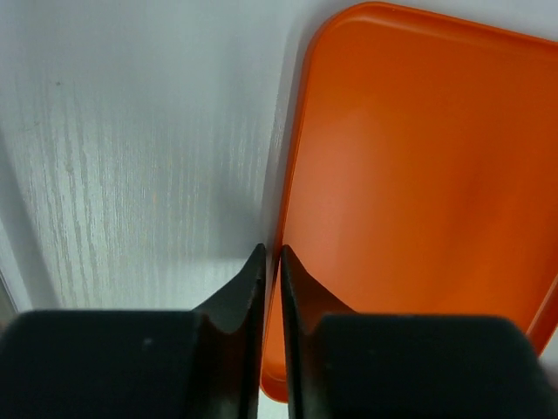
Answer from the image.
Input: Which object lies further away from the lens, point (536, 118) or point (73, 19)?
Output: Point (536, 118).
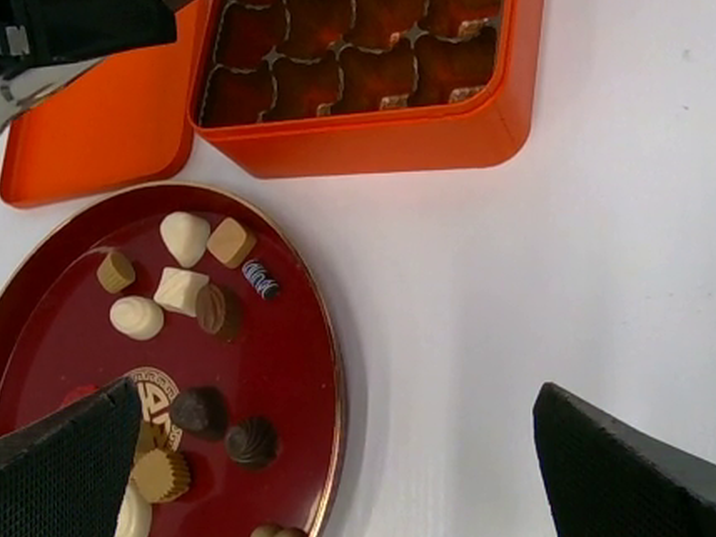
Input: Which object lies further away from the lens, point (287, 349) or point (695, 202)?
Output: Point (287, 349).
